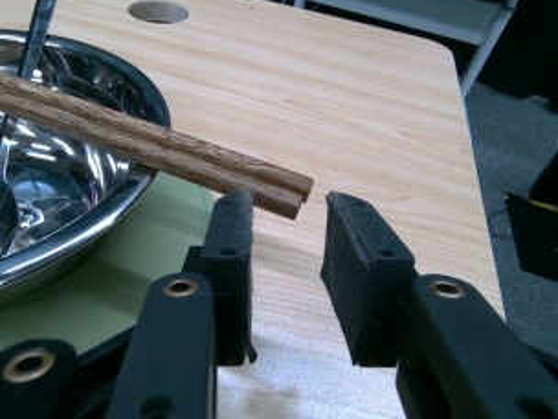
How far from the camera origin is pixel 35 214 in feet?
0.492

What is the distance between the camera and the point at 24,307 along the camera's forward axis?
128mm

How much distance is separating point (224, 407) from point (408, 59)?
31.2cm

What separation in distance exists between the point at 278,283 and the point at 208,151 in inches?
2.93

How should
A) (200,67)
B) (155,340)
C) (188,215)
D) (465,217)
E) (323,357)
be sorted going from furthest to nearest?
(200,67) > (465,217) > (188,215) > (323,357) > (155,340)

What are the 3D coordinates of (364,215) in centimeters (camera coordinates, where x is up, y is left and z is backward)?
(-0.1, -1.9, -9.2)

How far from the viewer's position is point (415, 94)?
0.978 ft

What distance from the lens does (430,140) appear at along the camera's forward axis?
0.257 meters

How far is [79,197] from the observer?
6.23 inches

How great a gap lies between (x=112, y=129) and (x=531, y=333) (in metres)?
1.088

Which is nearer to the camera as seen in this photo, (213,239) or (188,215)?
(213,239)

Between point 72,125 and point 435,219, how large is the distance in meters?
0.170

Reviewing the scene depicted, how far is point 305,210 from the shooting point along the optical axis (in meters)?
0.193

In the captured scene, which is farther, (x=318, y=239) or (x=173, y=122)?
(x=173, y=122)

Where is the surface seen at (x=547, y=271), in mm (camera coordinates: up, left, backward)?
(-161, -702, -1078)

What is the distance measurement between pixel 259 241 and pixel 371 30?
11.15 inches

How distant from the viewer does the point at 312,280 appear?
166 mm

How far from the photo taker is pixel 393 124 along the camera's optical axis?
0.865 ft

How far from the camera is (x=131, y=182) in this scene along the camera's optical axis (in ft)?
0.370

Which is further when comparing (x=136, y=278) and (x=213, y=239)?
(x=136, y=278)

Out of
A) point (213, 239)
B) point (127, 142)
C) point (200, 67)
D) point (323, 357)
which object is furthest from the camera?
point (200, 67)

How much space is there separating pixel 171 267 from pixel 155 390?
10.5 cm

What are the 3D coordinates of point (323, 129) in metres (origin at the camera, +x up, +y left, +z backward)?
(0.049, -0.027, -0.245)
